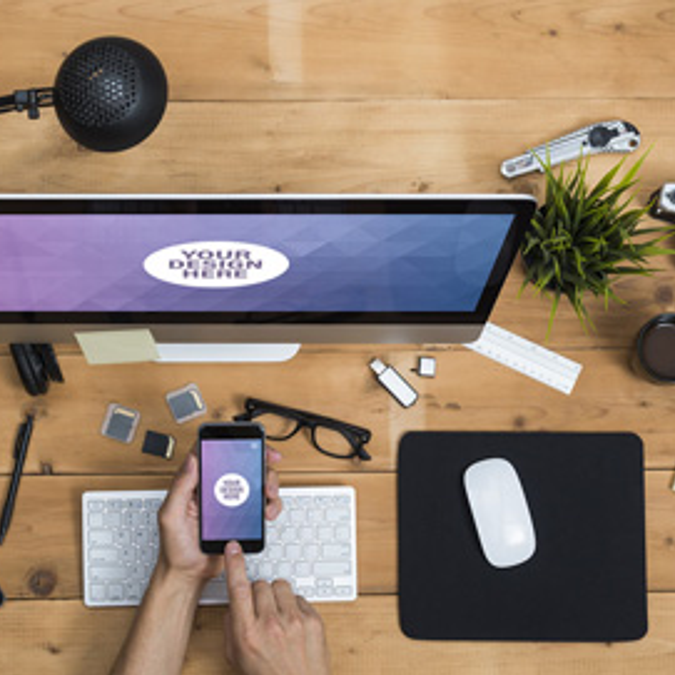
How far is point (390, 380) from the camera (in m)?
1.144
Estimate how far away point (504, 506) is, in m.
1.121
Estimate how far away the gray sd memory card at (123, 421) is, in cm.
113.4
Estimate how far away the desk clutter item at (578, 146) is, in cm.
116.2
